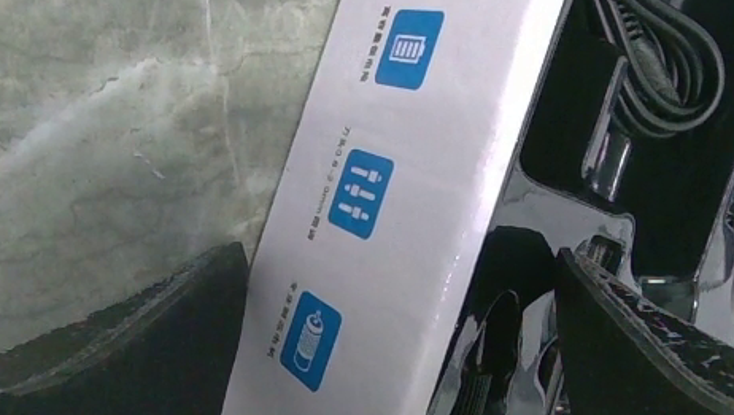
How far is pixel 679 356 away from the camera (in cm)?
8.5

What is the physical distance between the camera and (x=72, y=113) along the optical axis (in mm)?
130

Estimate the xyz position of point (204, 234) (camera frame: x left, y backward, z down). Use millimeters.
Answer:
(35, -152, 6)

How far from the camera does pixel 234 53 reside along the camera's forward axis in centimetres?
14.5

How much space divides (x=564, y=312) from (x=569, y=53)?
0.067m

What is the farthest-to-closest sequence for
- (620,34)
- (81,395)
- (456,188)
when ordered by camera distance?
(620,34), (456,188), (81,395)

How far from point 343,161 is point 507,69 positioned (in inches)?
1.65

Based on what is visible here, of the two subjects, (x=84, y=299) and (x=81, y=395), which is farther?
(x=84, y=299)

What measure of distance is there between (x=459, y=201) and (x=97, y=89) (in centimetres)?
7.1

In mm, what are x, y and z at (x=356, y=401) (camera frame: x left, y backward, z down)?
(1, -119, 33)

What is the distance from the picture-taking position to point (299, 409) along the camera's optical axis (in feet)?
0.428

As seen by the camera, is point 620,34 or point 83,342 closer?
point 83,342

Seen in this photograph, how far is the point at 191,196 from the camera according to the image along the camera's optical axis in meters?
0.148

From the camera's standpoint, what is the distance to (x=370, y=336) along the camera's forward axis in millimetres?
120

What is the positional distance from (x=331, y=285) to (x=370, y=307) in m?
0.013

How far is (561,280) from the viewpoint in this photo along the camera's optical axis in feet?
0.449

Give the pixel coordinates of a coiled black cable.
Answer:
(663, 51)

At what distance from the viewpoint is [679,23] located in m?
0.178
